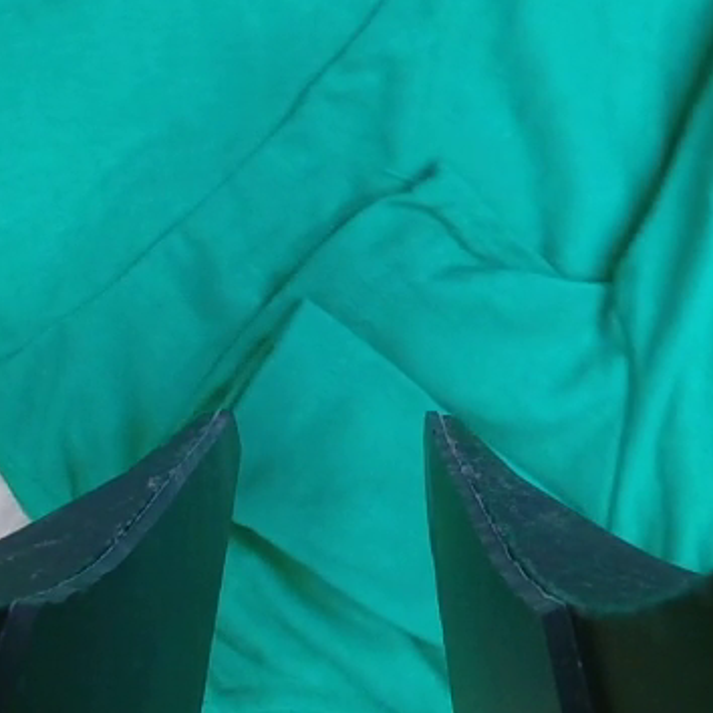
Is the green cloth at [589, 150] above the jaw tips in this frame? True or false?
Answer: true
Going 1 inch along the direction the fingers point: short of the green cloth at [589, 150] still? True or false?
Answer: true
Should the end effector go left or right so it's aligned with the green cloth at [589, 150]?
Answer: right
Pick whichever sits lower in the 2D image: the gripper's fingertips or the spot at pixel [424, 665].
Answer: the spot at pixel [424, 665]
